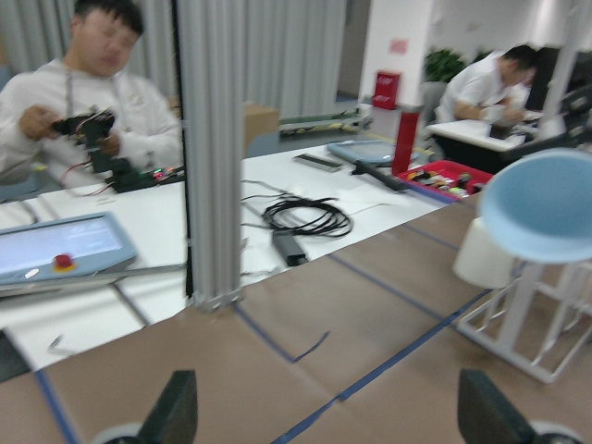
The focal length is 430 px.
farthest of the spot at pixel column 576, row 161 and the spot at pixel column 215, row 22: the spot at pixel column 215, row 22
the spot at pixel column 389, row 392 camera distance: 37 cm
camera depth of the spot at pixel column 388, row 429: 35 cm
